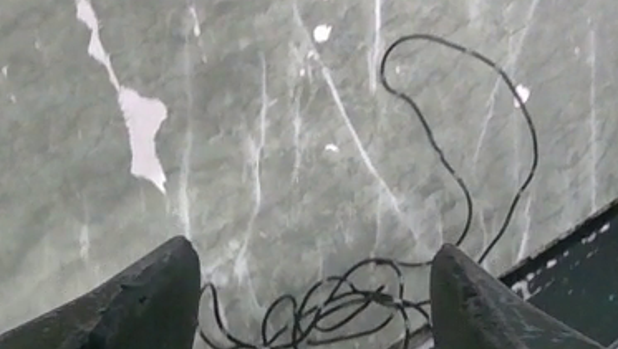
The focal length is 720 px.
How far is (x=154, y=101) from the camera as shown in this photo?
0.859 feet

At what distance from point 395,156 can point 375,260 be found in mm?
45

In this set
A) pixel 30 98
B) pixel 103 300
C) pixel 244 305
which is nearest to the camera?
pixel 103 300

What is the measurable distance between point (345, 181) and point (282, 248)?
39mm

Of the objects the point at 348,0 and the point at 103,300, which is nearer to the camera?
the point at 103,300

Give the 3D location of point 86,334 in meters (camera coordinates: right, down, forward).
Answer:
(-0.028, 0.020, 0.092)

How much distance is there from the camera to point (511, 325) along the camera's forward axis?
9.5 cm

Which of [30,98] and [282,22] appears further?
[282,22]

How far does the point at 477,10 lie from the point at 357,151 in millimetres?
90

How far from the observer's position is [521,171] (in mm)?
336

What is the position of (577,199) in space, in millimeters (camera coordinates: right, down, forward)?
(134, 12, 351)

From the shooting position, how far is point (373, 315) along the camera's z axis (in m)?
0.30

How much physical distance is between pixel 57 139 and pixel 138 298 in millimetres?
156

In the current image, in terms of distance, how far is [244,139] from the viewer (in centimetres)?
27.7

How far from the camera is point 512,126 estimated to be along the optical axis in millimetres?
332

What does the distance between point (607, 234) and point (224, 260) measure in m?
0.20

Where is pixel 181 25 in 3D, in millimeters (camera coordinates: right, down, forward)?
(-46, -55, 265)

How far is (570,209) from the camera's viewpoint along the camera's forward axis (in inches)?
13.75

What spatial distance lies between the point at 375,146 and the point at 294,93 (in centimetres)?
4.3

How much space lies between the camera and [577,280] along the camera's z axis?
0.35m

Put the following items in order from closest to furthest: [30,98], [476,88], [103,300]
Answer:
1. [103,300]
2. [30,98]
3. [476,88]

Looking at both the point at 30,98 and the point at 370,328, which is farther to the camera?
the point at 370,328

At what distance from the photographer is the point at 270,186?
11.08 inches
